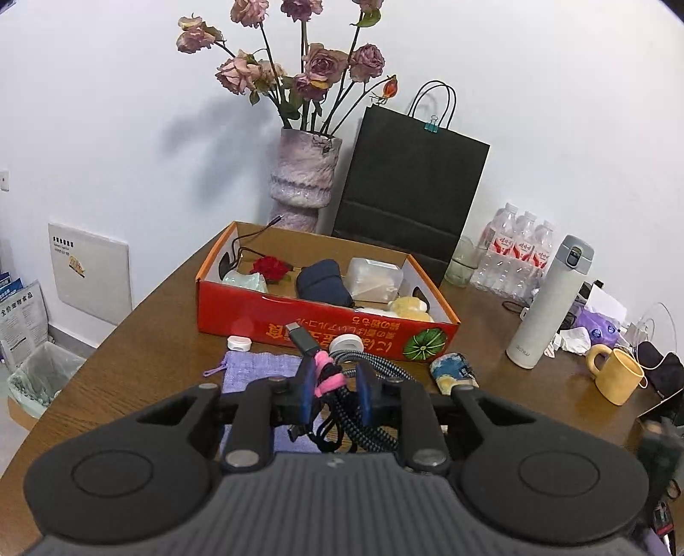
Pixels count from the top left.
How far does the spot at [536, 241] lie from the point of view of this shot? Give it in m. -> 0.684 m
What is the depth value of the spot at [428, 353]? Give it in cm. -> 40.6 cm
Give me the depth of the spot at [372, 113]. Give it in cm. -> 53.8 cm
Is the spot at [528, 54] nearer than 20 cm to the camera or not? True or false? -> False
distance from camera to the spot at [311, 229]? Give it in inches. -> 26.1 in
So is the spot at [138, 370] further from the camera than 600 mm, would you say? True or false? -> False
